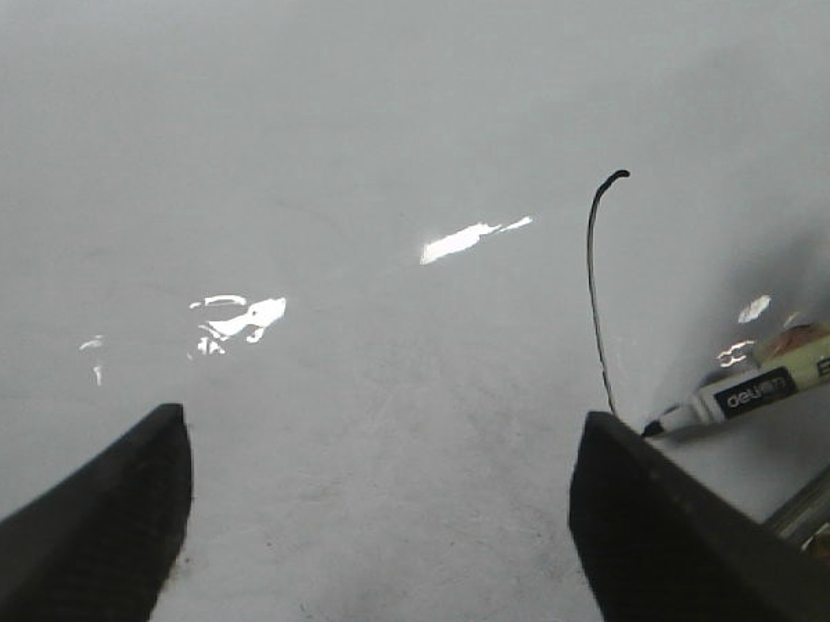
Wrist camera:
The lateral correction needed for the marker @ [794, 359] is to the right.
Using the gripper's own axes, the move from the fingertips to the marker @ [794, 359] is 0.163 m right, 0.060 m down and 0.142 m forward.
